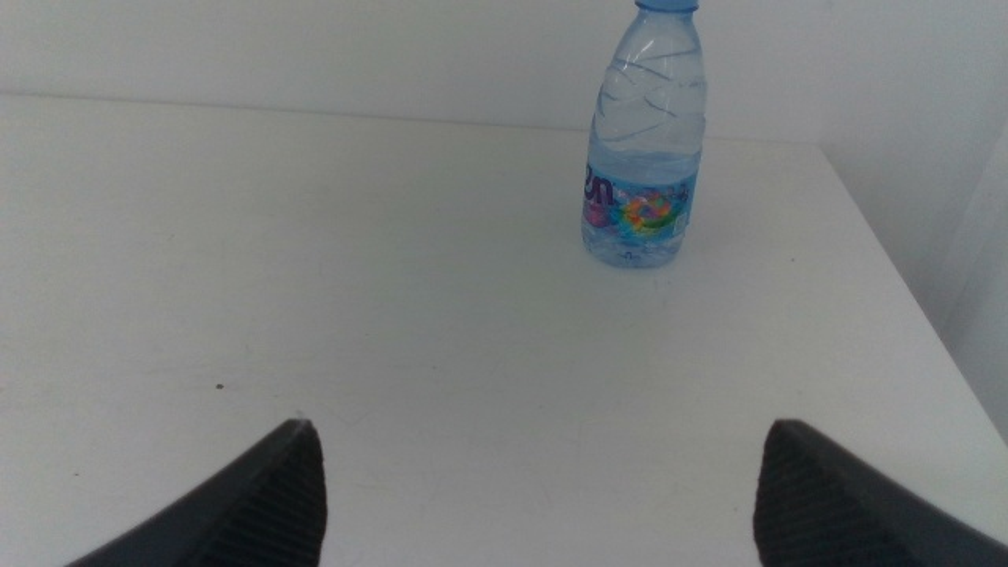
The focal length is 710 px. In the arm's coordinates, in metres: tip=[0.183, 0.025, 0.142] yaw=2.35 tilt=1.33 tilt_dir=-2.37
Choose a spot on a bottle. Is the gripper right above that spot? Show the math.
Bottle: at (646, 139)
Spot straight below the gripper: below the picture
Offset right in the picture: about 0.072 m
Offset up in the picture: about 0.288 m
Picture right, in the arm's axes = (cos(yaw), sin(yaw)) = (cos(2.35), sin(2.35)) = (-0.703, 0.711)
Picture up, in the arm's axes = (-sin(yaw), cos(yaw)) = (-0.711, -0.703)
Move = offset right * picture right + offset up * picture up = 0.072 * (-0.703, 0.711) + 0.288 * (-0.711, -0.703) = (-0.255, -0.151) m
New position = tip + move = (0.183, 0.025) + (-0.255, -0.151) = (-0.072, -0.126) m
Distance to move = sqrt((-0.255)^2 + (-0.151)^2) = 0.296 m
Lined up (within 0.02 m)? 0.296 >= 0.02, so no
